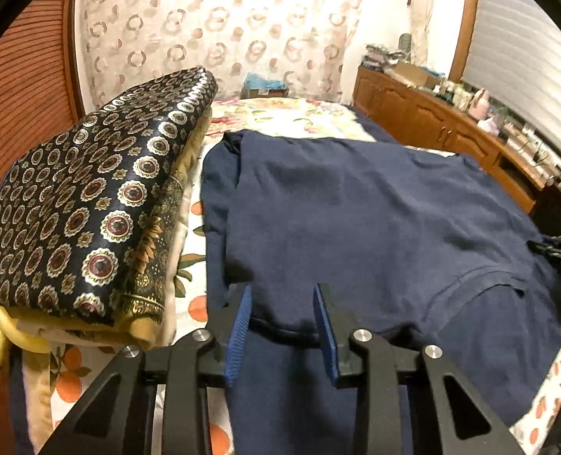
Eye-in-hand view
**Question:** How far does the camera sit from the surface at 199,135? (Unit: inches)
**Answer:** approx. 7.5 inches

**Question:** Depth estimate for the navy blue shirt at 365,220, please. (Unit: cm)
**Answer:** approx. 17.3 centimetres

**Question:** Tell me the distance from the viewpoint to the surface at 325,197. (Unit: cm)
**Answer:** approx. 18.3 centimetres

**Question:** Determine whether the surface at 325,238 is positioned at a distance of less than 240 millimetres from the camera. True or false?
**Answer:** true

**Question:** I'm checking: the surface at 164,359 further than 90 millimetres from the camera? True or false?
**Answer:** false

